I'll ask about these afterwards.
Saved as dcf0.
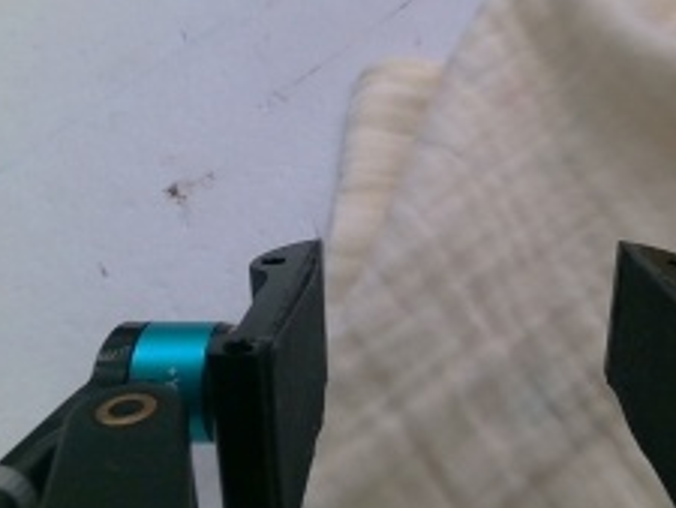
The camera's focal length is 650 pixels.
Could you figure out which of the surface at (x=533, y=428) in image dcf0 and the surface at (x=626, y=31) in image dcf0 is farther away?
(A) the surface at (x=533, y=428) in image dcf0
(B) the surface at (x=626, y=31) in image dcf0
(B)
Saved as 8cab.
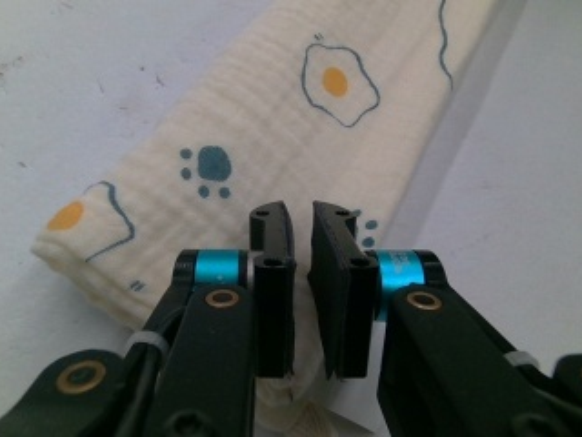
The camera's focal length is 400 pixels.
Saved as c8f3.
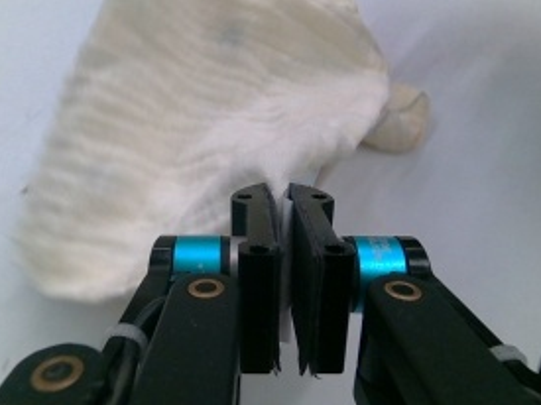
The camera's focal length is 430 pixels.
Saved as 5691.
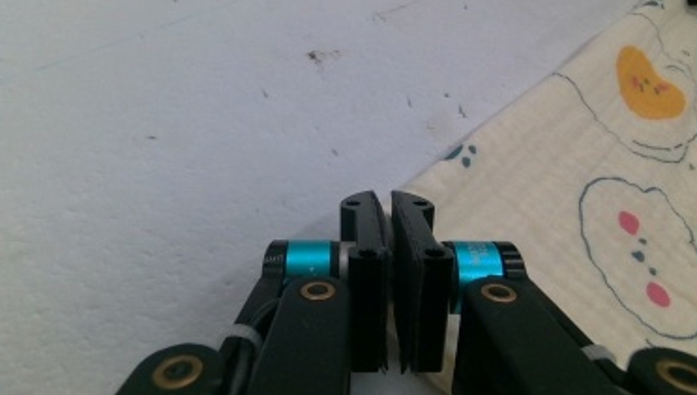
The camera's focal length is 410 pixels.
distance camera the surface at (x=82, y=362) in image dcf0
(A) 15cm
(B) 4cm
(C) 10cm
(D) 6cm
(A)
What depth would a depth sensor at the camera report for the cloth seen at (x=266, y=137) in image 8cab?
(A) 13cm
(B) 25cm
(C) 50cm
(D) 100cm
(A)
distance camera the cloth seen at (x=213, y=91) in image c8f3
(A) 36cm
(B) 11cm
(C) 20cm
(C)
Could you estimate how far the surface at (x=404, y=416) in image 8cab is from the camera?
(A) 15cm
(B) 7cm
(B)
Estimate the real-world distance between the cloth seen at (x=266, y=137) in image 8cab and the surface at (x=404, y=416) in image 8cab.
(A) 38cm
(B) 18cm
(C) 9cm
(C)
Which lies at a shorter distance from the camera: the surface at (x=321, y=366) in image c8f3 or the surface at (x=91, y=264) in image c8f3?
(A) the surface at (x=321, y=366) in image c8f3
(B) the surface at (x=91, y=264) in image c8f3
(A)
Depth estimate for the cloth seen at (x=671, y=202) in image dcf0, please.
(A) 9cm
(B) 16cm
(B)
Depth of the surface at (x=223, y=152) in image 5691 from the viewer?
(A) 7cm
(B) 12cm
(B)
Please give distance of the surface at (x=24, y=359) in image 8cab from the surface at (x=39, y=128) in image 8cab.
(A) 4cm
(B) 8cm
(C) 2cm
(B)
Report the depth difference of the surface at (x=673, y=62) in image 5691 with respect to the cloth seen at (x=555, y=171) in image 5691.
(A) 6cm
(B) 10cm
(A)
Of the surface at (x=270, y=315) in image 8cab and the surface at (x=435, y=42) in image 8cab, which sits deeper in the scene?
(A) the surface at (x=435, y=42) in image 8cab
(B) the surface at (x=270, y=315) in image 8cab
(A)
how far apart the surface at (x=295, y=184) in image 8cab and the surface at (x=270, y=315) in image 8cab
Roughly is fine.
5cm.
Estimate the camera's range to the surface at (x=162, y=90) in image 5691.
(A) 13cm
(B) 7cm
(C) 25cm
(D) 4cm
(A)
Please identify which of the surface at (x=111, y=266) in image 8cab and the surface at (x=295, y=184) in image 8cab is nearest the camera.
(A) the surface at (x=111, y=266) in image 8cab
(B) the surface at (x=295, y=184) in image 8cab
(A)
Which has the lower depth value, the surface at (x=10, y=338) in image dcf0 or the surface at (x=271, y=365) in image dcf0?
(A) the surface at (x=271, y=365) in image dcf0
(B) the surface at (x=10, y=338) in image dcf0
(A)
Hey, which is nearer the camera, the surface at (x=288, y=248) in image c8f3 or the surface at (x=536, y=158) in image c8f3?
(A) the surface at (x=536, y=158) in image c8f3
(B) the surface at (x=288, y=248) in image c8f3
(B)
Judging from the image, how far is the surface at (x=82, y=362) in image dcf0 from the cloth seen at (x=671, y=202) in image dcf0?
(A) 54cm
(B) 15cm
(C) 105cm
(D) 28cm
(B)
